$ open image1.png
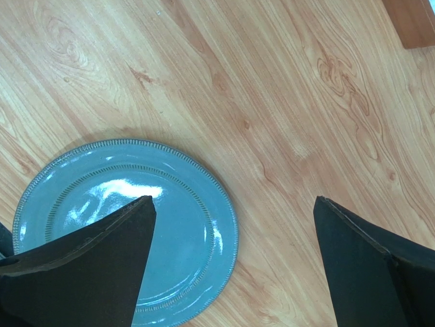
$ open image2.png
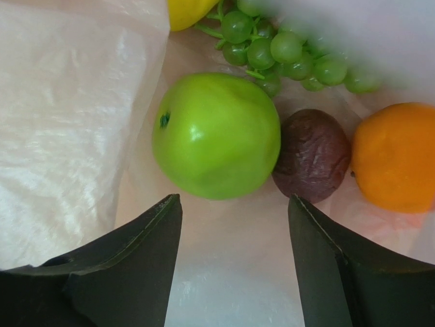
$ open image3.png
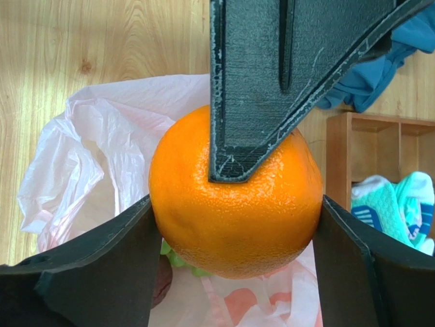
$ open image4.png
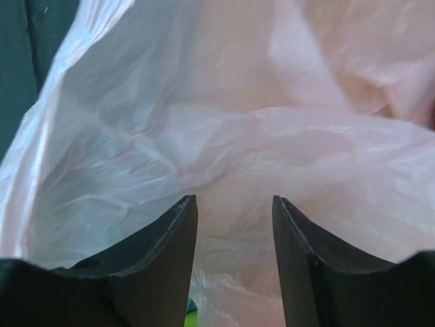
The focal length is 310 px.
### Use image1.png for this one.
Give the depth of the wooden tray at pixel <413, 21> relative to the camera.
Approximately 280 mm.

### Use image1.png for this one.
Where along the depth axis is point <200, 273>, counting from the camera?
344 mm.

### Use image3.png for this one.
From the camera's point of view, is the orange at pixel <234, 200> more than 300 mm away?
no

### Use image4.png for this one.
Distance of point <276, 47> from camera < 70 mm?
no

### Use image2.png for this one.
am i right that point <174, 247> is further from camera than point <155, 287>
yes

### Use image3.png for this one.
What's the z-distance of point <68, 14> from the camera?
About 368 mm.

